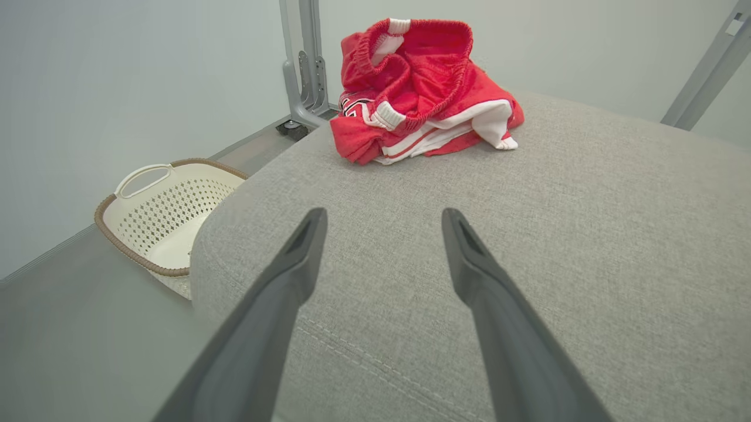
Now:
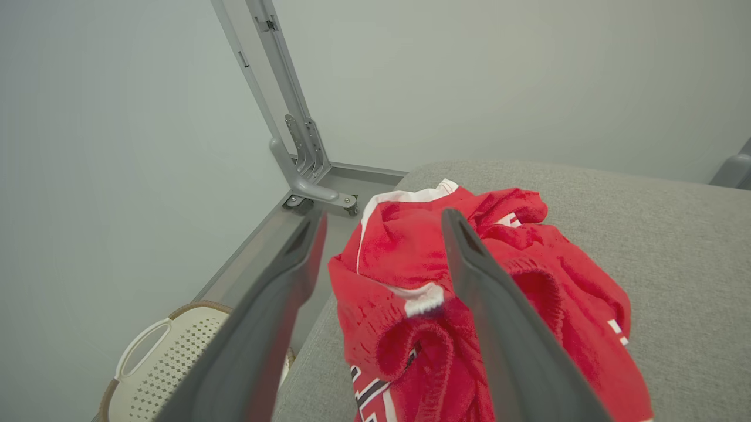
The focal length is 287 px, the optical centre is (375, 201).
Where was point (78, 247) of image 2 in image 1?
[119, 73]
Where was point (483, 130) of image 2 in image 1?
hidden
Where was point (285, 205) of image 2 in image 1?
[282, 126]
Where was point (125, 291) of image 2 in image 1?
[141, 130]
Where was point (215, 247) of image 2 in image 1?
[219, 131]
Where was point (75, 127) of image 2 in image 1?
out of view
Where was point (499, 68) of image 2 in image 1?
[482, 34]
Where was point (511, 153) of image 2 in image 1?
hidden
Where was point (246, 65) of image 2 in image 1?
out of view
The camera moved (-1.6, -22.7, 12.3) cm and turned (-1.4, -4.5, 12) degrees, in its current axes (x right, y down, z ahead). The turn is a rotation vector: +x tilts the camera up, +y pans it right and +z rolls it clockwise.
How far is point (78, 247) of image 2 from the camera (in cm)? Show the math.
Same point in image 1: (119, 73)
Lens distortion: too large to triangulate
Depth ≈ 42.9 cm
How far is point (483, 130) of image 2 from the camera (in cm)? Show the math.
Same point in image 1: hidden, so can't triangulate
Depth ≈ 64.9 cm
